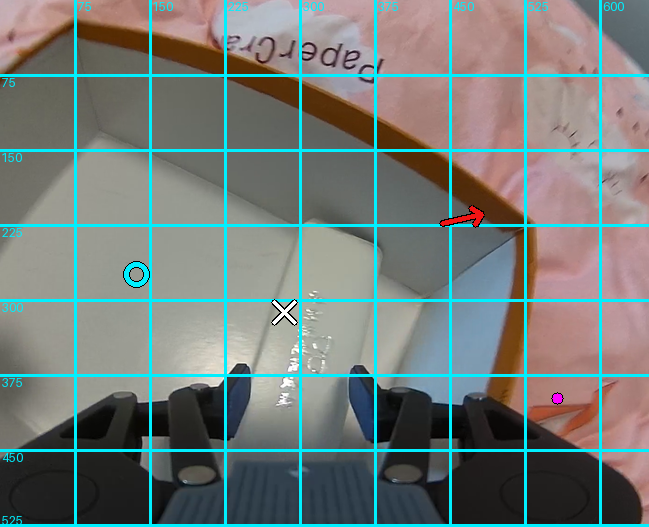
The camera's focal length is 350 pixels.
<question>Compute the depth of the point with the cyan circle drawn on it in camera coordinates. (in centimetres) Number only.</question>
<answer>20.6</answer>
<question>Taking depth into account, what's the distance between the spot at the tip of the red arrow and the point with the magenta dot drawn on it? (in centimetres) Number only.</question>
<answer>11.5</answer>
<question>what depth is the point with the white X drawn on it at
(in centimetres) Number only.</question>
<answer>17.0</answer>
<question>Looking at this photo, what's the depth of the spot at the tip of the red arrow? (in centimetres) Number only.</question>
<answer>15.7</answer>
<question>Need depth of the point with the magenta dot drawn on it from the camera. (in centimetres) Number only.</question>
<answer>16.0</answer>
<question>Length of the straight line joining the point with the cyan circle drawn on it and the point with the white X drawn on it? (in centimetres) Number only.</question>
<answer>11.0</answer>
